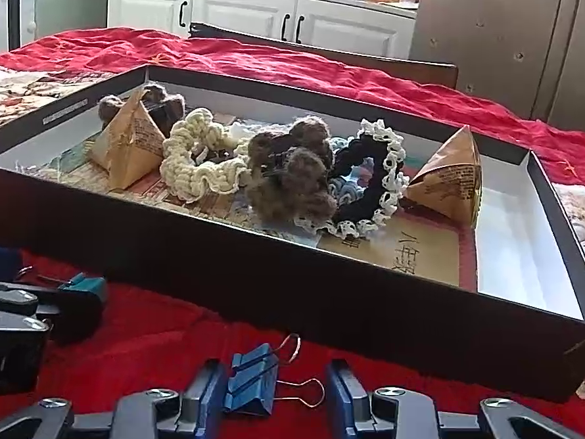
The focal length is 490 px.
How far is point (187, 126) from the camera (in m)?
0.280
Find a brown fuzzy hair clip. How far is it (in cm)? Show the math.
Pixel: (288, 165)
Edge pixels: (286, 134), (293, 219)
Size in pixels = sqrt((293 - 286)^2 + (219 - 134)^2) = 85 px
True size ≈ 4.4 cm
Distance from the camera = focal length * true size / size in pixels = 490 * 4.4 / 85 = 25.4 cm
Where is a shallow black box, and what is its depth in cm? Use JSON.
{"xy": [533, 329], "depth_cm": 16.0}
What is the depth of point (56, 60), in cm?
52.7
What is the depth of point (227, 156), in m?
0.291
